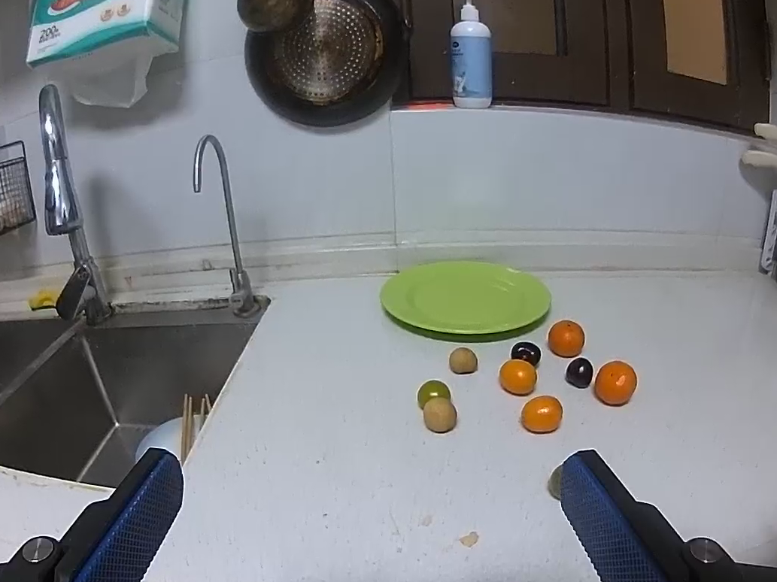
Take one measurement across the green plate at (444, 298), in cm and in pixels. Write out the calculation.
True size ≈ 21.7 cm
Edges: (380, 298), (550, 298)
Apparent size = 550 - 380 = 170 px
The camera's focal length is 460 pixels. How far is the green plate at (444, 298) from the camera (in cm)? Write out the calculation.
Distance from the camera = focal length · true size / apparent size = 460 · 21.7 / 170 = 58.7 cm
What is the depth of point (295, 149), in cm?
63.6
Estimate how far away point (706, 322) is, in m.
0.51
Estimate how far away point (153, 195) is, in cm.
67.3
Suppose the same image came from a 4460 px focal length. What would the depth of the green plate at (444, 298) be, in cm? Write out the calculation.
Distance from the camera = focal length · true size / apparent size = 4460 · 21.7 / 170 = 569.3 cm
